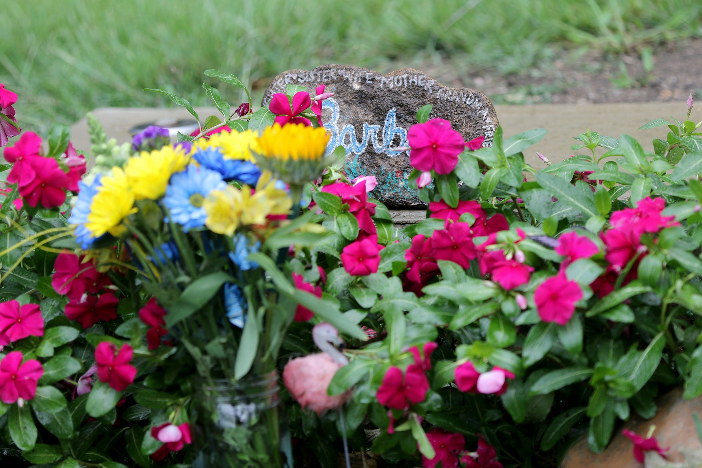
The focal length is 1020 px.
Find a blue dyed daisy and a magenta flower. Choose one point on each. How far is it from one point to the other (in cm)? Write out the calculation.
Blue dyed daisy: pixel (83, 212), depth ≈ 67.8 cm
Magenta flower: pixel (434, 146), depth ≈ 79.4 cm
Gap in the image plane ≈ 24.9 cm
Depth gap = 79.4 - 67.8 = 11.6 cm
Total distance = sqrt(gap in the image plane^2 + depth gap^2) = sqrt(24.9^2 + 11.6^2) = 27.5 cm
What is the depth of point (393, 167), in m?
1.071
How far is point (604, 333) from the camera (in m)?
0.744
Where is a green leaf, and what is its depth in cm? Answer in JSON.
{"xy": [197, 296], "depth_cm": 66.5}
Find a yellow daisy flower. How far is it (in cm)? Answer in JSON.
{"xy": [111, 205], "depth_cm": 64.9}
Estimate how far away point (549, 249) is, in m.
0.743
